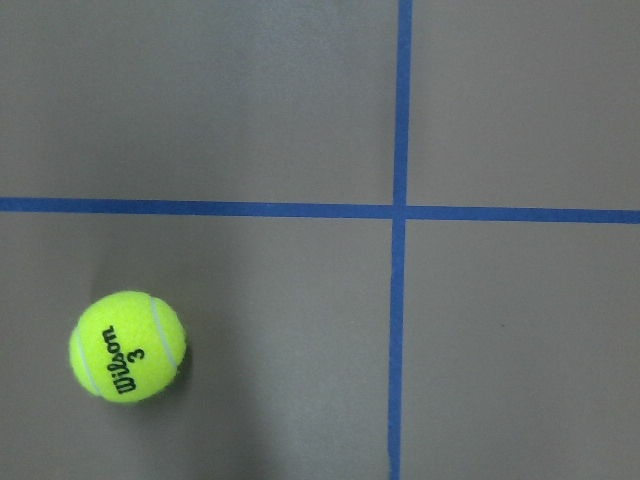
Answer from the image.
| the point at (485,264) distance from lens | 35 centimeters |
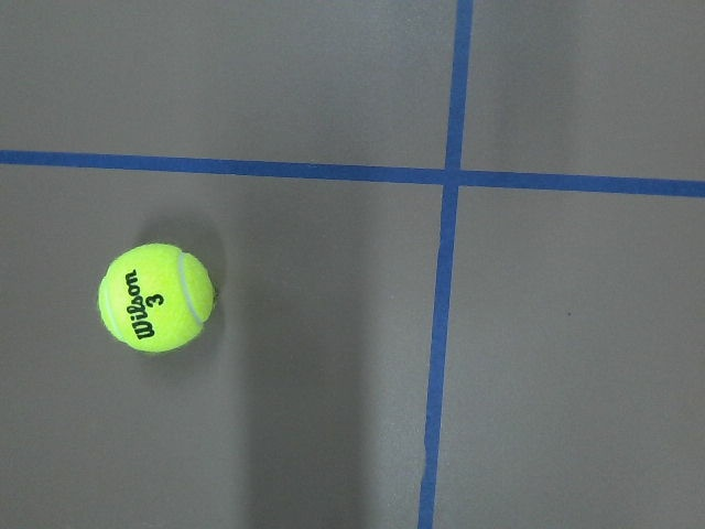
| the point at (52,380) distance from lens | 38 centimeters |
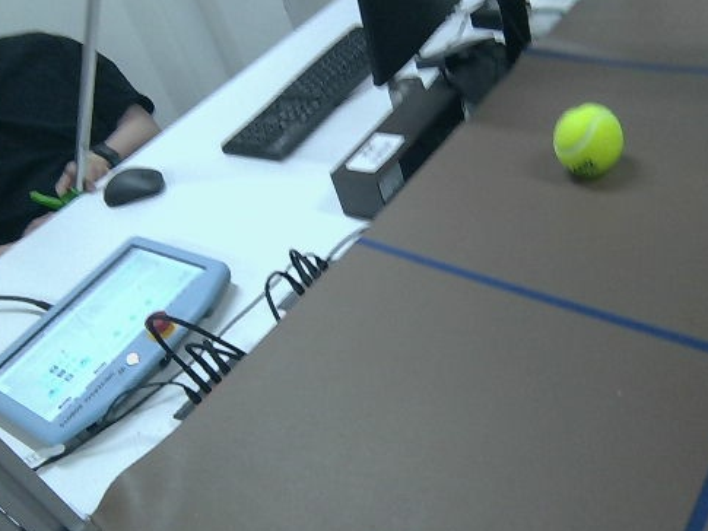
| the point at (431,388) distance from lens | 62 centimeters |
